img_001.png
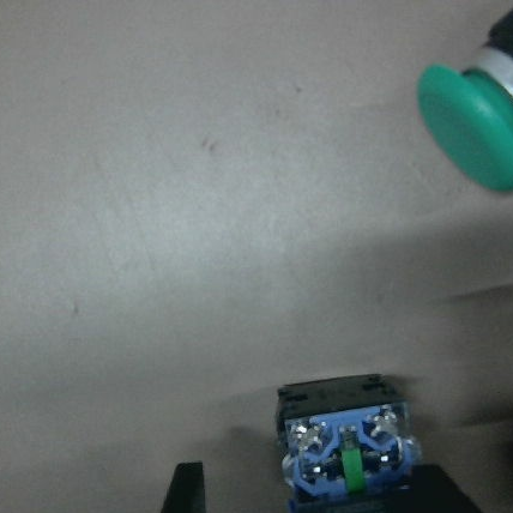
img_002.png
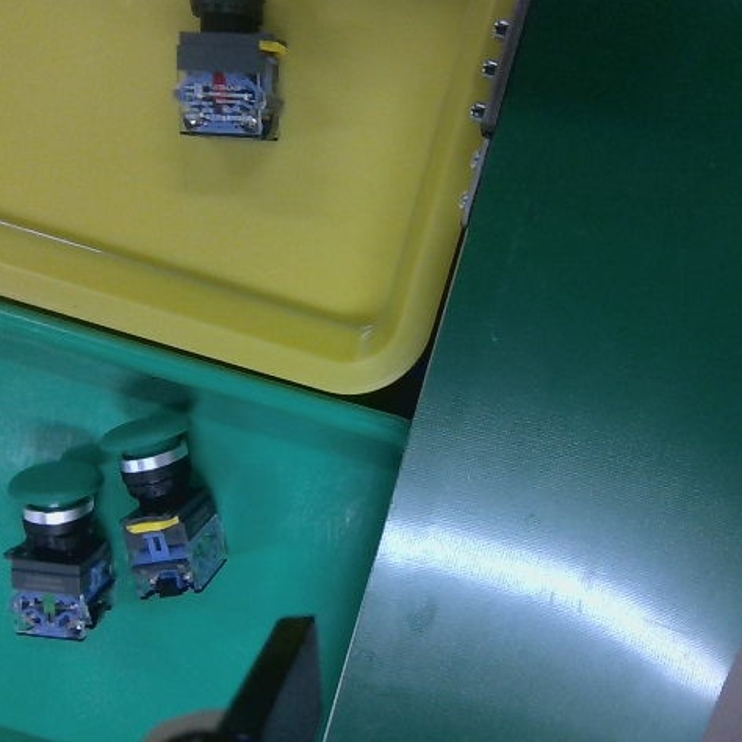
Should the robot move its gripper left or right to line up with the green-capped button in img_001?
Right
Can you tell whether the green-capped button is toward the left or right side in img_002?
Left
